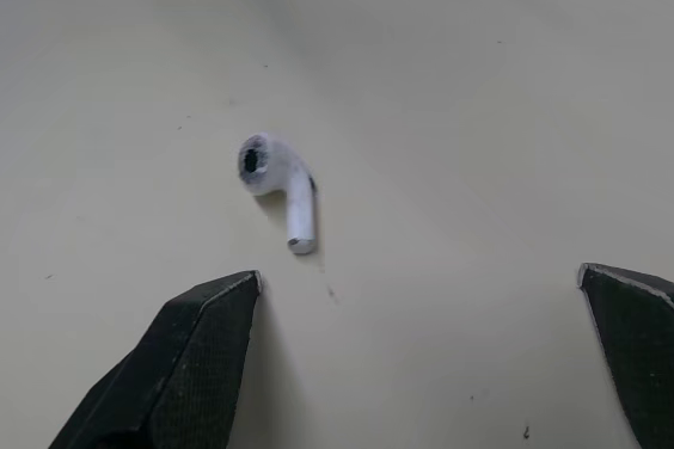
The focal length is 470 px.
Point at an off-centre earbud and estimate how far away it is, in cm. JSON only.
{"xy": [277, 182], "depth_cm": 11.0}
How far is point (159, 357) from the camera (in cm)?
6.5
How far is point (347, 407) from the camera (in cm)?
9.3
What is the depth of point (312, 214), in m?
0.111
